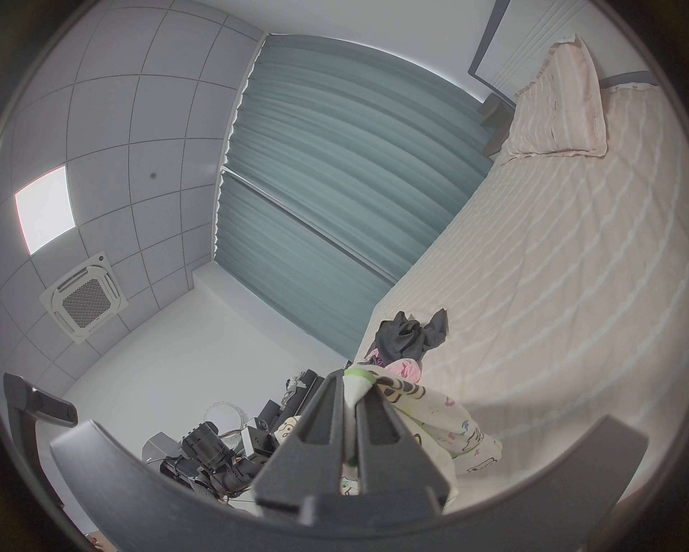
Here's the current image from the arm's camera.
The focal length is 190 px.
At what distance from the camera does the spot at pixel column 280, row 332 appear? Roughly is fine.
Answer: 2.6 meters.
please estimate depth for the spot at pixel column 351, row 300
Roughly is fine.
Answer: 2.2 meters.
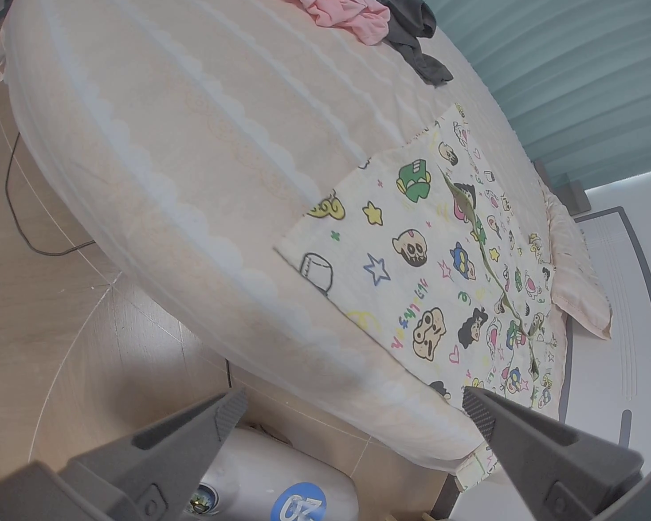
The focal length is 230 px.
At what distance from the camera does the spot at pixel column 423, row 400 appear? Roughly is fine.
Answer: 0.2 meters.
